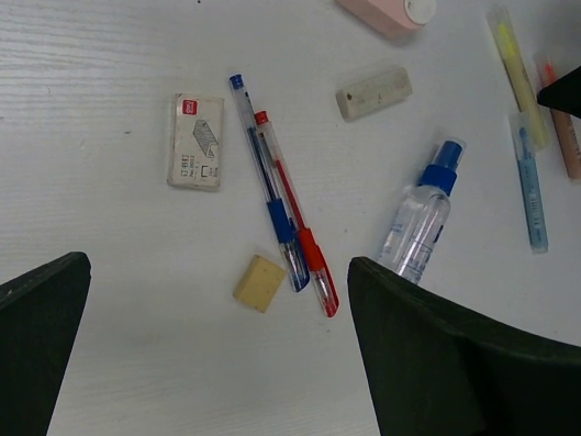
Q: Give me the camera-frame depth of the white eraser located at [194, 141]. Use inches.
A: roughly 10 in
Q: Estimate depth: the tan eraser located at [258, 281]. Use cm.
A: roughly 28 cm
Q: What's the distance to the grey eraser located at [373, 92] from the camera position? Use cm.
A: roughly 29 cm
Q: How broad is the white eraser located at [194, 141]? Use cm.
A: roughly 3 cm
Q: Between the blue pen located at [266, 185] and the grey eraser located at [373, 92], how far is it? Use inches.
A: roughly 4 in
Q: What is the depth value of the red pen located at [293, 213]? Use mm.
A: roughly 290 mm
